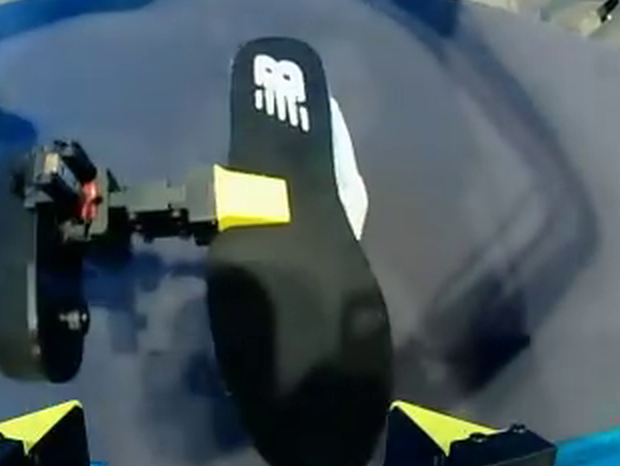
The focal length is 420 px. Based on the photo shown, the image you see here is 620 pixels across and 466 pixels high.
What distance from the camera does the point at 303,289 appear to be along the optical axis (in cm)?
20.2

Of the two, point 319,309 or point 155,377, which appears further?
point 155,377

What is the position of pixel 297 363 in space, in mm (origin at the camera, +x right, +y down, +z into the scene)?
(-5, 61, 194)

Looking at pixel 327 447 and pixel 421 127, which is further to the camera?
pixel 421 127

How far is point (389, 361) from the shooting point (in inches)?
7.95

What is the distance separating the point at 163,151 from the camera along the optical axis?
44.9 centimetres

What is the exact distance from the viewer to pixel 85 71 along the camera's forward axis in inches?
18.14

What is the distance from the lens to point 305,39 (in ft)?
1.659

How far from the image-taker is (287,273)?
20.3 centimetres

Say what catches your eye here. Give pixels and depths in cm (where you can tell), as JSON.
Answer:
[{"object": "insole", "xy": [303, 303], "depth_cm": 20.1}, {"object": "shoe", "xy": [347, 171]}]

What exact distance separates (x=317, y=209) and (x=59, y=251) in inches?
5.07

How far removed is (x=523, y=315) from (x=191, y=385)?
0.390 metres

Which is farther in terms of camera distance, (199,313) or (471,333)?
(471,333)

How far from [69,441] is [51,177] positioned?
9.8 centimetres

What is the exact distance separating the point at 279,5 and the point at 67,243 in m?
0.471

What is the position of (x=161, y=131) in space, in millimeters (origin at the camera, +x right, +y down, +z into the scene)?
(-168, -119, 454)

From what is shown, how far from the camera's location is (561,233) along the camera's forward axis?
494mm

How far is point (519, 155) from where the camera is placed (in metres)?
0.510
